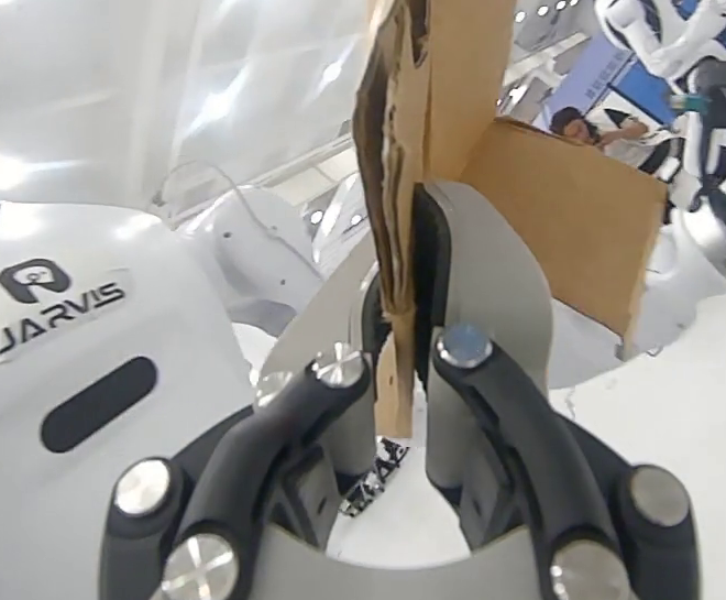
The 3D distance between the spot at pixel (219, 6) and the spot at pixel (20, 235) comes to five thousand one hundred seventy-two millimetres.
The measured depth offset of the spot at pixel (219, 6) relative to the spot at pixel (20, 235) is four thousand three hundred millimetres.
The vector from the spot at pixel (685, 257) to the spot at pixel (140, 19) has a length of four thousand nine hundred fifty-eight millimetres.
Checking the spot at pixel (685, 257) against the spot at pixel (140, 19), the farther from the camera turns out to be the spot at pixel (140, 19).
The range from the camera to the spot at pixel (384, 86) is eighty-three millimetres.
